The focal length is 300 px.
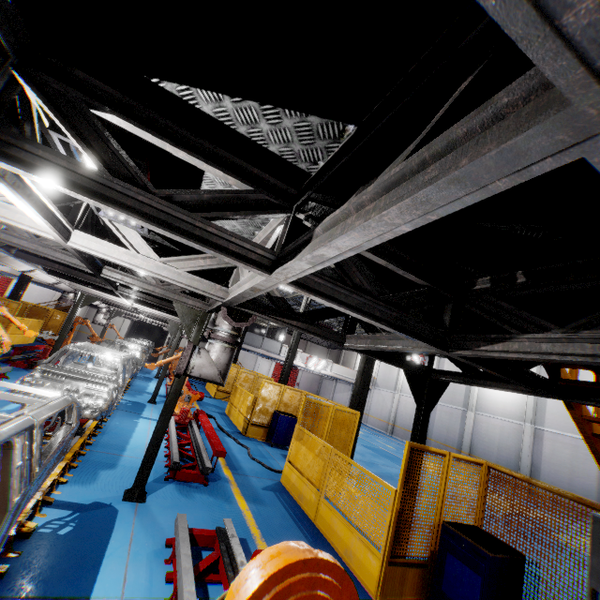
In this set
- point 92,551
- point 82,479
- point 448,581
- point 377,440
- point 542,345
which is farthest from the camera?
point 377,440

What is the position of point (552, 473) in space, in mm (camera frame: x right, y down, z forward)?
(14620, 10063, 17359)

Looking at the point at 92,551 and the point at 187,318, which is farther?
the point at 187,318

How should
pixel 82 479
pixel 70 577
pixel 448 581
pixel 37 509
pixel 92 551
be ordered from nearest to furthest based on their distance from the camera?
pixel 70 577 → pixel 92 551 → pixel 37 509 → pixel 448 581 → pixel 82 479

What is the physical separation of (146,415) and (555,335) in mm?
11473

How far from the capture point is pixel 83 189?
190cm

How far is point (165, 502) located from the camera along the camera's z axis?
5324 millimetres

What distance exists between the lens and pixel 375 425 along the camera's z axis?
31.2m

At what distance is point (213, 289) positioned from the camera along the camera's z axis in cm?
414

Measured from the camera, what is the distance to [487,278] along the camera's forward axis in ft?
9.86

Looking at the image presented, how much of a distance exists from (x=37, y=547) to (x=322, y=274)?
15.7ft

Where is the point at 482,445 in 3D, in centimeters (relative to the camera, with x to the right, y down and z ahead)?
(1293, 1033, 2127)

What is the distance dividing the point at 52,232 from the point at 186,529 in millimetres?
4047

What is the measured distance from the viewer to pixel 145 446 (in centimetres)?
758

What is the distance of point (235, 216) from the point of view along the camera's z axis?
2.28 metres

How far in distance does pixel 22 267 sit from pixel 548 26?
9888mm

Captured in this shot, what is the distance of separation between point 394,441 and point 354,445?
17183 millimetres

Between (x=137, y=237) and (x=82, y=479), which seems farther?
(x=82, y=479)

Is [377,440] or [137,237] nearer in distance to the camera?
[137,237]

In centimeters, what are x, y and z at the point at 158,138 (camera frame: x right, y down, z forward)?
(-99, -113, 210)

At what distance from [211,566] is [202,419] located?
5.95 metres

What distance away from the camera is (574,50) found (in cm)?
52

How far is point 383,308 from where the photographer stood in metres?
2.83
